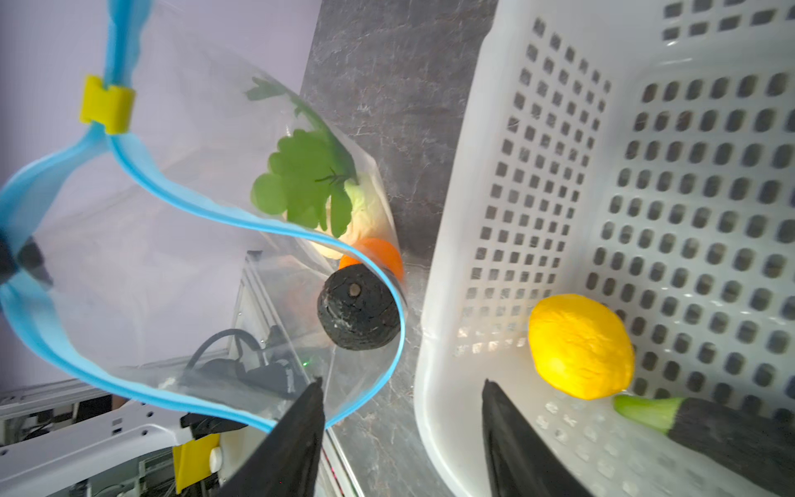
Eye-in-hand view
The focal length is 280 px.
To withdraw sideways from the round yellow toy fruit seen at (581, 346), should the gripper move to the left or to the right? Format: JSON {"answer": "left"}
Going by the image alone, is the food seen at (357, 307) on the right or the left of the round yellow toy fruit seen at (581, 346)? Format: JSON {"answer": "left"}
